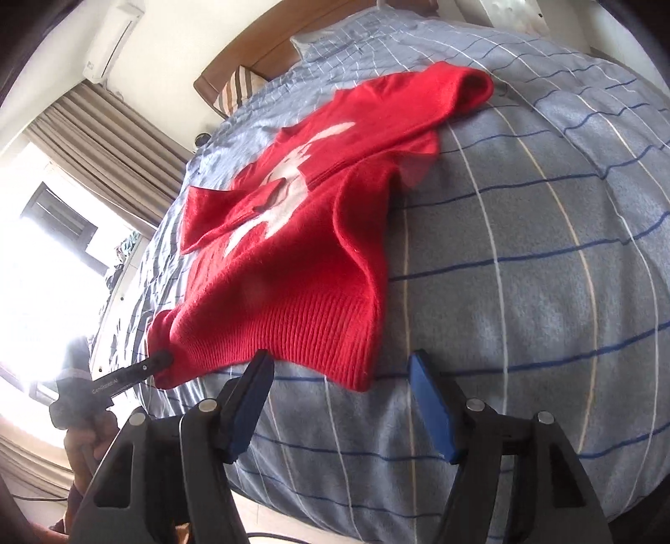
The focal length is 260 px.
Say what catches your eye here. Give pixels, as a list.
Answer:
- wooden headboard [259,50]

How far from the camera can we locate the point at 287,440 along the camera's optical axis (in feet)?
0.521

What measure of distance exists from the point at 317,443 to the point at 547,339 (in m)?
0.146

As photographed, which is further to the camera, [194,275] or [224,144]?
[224,144]

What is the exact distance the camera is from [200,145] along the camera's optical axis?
1.776 meters

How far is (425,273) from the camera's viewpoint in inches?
5.15

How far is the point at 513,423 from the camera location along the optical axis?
0.202ft

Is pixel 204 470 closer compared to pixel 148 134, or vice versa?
pixel 204 470

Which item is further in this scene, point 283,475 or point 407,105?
point 407,105

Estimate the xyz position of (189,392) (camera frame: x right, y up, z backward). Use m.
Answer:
(-0.172, -0.122, -0.244)

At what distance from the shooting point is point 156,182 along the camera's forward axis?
5.811 ft

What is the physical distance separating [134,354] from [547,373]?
607mm

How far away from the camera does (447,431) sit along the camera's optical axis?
6.6cm

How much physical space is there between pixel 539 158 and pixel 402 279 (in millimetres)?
129

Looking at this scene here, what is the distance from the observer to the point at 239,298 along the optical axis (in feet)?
0.585

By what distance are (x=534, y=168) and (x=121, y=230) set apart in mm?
2669

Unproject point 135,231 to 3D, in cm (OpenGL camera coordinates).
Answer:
(-178.2, 48.9, -170.2)

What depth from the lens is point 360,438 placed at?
13.0cm
